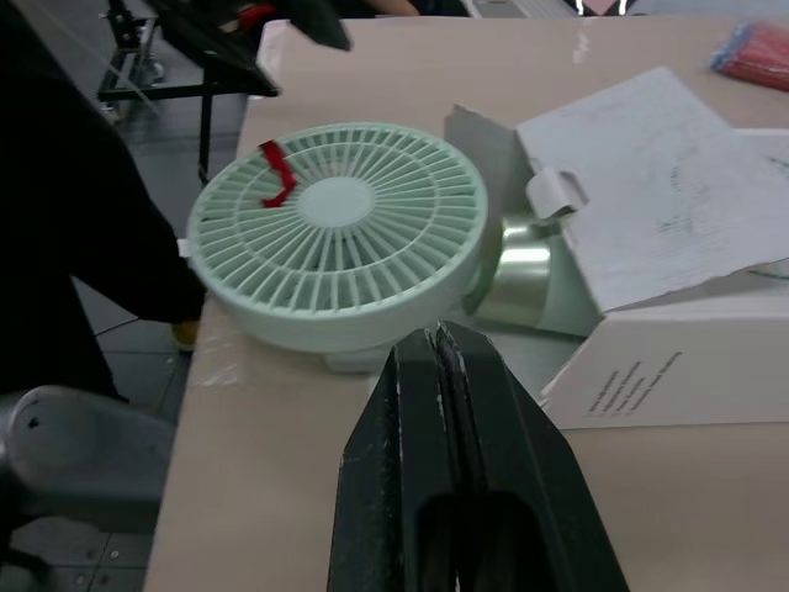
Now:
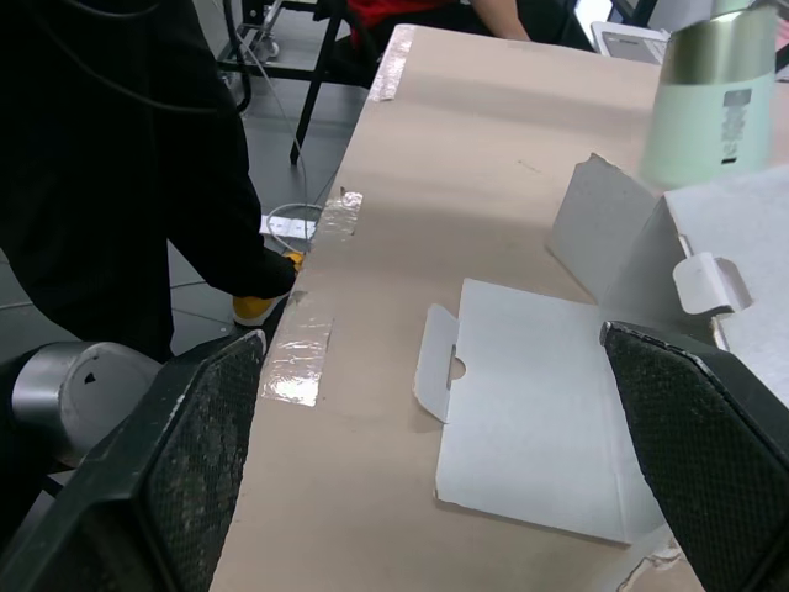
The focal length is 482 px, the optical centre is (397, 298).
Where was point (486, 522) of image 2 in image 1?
hidden
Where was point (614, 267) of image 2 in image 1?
[495, 202]
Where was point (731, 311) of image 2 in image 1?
[573, 210]
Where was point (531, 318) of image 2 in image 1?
hidden
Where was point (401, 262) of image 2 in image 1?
hidden
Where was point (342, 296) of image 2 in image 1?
hidden
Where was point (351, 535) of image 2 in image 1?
[302, 481]
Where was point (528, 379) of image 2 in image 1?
hidden
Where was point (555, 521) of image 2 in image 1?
hidden
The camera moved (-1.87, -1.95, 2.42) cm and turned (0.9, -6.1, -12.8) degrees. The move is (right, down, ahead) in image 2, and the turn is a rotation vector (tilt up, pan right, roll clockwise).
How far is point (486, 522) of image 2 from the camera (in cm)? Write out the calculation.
Match in image 1: hidden, so can't triangulate
Depth ≈ 20.1 cm
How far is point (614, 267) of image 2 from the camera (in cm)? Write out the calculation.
Match in image 1: (495, 202)
Lens distortion: small
Corrected for the turn = (495, 202) rotated by (-0.9, 6.1, 12.8) degrees = (568, 238)
Parallax in x = 568 - 614 = -46 px
Pixels from centre = 568 - 397 = 171 px
Depth = (focal length × move right - pixels from centre × move ahead) / parallax = (482 × (-1.87) - 171 × 2.42) / (-46) = (-901.34 - 413.82) / (-46) = -1315.16 / (-46) = 28.6 cm
